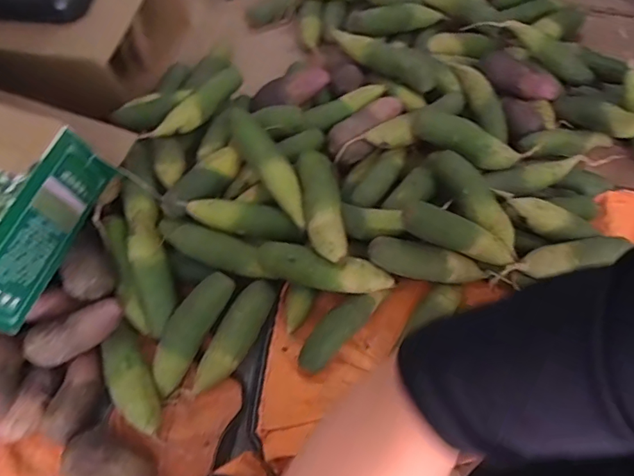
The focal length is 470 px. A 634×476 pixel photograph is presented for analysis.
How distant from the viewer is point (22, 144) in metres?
0.647

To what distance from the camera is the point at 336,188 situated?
2.498ft

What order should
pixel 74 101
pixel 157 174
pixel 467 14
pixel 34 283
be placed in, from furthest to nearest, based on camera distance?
pixel 467 14, pixel 74 101, pixel 157 174, pixel 34 283

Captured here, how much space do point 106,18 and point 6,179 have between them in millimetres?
511

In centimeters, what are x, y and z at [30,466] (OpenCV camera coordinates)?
(-41.3, 33.1, 70.4)

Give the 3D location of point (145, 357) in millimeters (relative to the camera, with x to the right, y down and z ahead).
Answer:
(-271, 189, 764)

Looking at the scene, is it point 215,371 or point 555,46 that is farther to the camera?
point 555,46

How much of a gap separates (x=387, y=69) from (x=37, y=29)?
70.1 cm

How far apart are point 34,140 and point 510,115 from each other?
82.4 cm

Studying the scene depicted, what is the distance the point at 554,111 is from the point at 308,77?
515mm

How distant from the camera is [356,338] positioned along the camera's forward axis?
78.9 centimetres

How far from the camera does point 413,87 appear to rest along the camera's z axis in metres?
0.920

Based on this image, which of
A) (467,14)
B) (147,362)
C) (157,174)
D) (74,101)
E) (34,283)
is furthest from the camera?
(467,14)

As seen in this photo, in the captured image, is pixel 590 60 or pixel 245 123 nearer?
pixel 245 123

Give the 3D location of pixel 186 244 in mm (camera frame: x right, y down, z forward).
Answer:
(-212, 11, 777)

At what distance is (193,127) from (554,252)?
26.46 inches

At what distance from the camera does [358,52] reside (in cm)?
94.5

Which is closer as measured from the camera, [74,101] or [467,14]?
[74,101]

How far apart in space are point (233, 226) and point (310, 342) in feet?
0.756

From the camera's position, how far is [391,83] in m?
0.914

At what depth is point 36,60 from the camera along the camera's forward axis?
2.919 feet

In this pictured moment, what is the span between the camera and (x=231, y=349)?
74.9 cm

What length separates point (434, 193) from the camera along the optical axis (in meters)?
0.796
